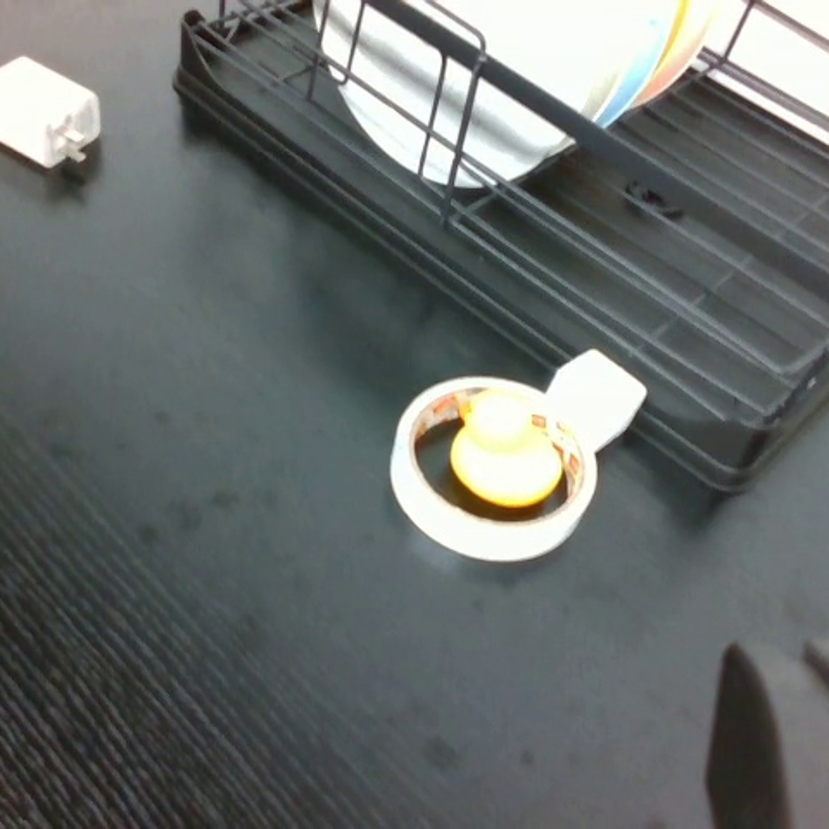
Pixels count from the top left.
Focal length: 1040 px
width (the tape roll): 4 inches
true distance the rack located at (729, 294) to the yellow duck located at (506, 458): 8 inches
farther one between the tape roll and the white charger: the white charger
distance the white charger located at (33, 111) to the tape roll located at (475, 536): 13 inches
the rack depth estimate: 24 inches
